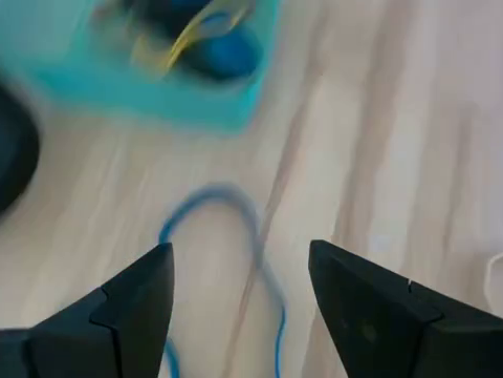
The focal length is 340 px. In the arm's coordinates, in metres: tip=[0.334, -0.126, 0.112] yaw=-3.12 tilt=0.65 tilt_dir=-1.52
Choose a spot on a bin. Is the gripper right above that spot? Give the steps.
Bin: at (132, 67)
Spot straight below the gripper: (228, 275)
Error right in the picture ≈ -0.074 m
Error up in the picture ≈ 0.162 m
Picture right, in the arm's axes = (cos(yaw), sin(yaw)) = (cos(-3.12), sin(-3.12)) = (-1.000, -0.022)
Picture up, in the arm's axes = (-sin(yaw), cos(yaw)) = (0.022, -1.000)
Move = error right · picture right + error up · picture up = -0.074 · (-1.000, -0.022) + 0.162 · (0.022, -1.000) = (0.078, -0.160) m
Goal = tip + move = (0.334, -0.126) + (0.078, -0.160) = (0.412, -0.286) m
Distance to move = √(0.078² + (-0.160)²) = 0.178 m
Lined up (within 0.02 m)? 0.178 ≥ 0.02, so no
